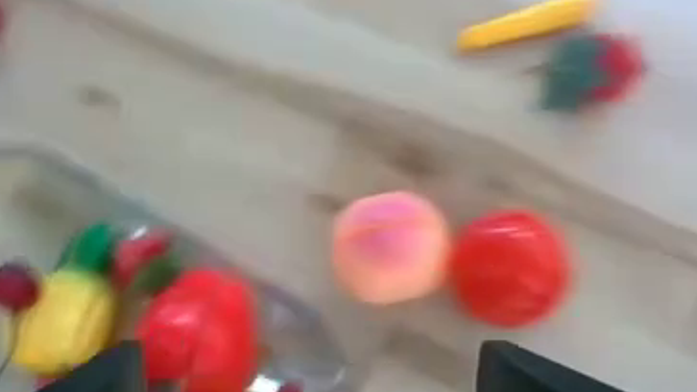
- In photo terms, if a rope tied to the dark red berry near (14, 281) is pulled leftwards, does the dark red berry near (14, 281) move away from the centre or toward the centre?
A: toward the centre
B: away from the centre
- B
- Which of the red ball near (509, 271) or the dark red berry near (14, 281) would a right-to-left scan of the image pass over second?
A: the dark red berry
B: the red ball
- A
- Would panning the wrist camera slightly left bring the red tomato near (198, 321) nearer the image centre?
A: yes
B: no
- A
- A mislabeled point sits on the red tomato near (198, 321) although it was supposed to mark the red ball near (509, 271). Is the mistake an offset to the right or left?
A: right
B: left
- B
